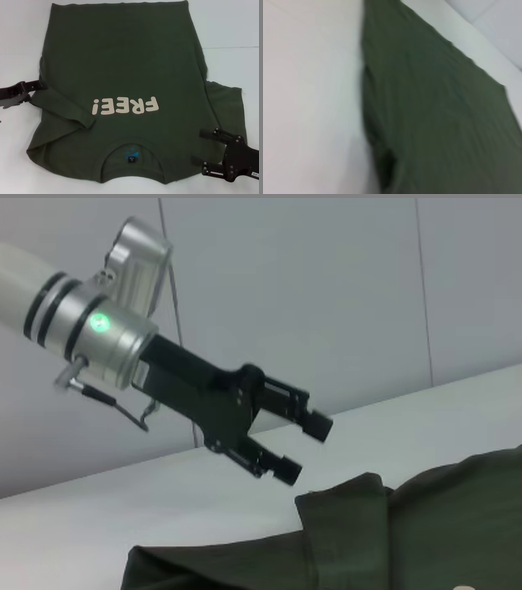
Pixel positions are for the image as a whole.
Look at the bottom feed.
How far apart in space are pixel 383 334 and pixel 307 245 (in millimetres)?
174

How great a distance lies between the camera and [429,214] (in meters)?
1.09

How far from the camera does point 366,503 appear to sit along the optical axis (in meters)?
0.62

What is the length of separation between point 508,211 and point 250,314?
0.47 meters

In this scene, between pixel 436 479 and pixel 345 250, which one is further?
pixel 345 250

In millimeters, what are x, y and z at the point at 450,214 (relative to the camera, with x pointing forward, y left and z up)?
(1108, -280, 264)

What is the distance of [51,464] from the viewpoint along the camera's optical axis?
88.4cm

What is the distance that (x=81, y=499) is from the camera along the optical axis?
789 millimetres

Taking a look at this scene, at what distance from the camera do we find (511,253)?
3.831 ft

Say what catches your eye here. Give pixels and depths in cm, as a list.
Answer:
- navy green shirt (504, 554): 51.5 cm
- white worktop (8, 554): 66.2 cm

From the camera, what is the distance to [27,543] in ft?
2.25

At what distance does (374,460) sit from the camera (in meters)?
0.79

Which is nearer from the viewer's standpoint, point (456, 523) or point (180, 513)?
point (456, 523)

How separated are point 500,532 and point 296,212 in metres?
0.57

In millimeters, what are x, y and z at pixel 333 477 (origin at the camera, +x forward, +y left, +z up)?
(748, -72, -82)

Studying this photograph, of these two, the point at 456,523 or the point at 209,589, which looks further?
the point at 456,523

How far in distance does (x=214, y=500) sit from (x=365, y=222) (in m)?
0.50

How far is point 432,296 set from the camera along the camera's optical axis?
1.11 meters
